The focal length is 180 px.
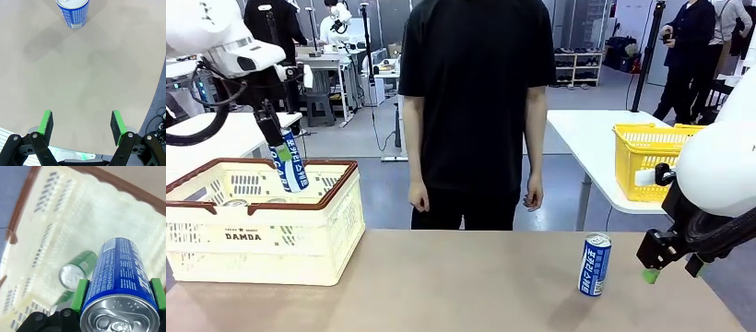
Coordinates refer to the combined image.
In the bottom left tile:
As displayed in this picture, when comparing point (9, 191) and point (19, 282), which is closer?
point (19, 282)

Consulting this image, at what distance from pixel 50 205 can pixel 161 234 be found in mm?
255

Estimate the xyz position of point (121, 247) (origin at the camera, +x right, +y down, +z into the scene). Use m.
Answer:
(0.037, -0.001, 0.172)

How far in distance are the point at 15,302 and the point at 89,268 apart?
215 mm

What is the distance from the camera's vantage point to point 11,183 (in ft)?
4.664

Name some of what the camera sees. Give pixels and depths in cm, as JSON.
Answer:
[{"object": "green can", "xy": [78, 269], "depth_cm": 32.4}, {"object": "blue can", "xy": [119, 269], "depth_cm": 12.8}, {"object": "open Shopping basket", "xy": [147, 204], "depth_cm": 20.7}]

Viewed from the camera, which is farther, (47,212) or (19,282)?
(19,282)

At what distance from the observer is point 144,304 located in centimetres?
9.8

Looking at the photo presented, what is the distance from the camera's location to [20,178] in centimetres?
139.1

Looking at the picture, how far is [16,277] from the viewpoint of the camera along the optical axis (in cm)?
35.9

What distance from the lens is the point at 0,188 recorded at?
1460 mm

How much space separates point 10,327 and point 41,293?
0.502 ft

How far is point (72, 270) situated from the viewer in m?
0.327

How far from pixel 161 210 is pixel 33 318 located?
0.183 metres

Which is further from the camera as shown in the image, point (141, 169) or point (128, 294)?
point (141, 169)

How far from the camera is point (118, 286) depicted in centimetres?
10.7

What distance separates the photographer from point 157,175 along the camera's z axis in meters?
0.371

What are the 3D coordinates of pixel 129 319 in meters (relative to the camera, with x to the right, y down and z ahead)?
(0.027, 0.043, 0.102)
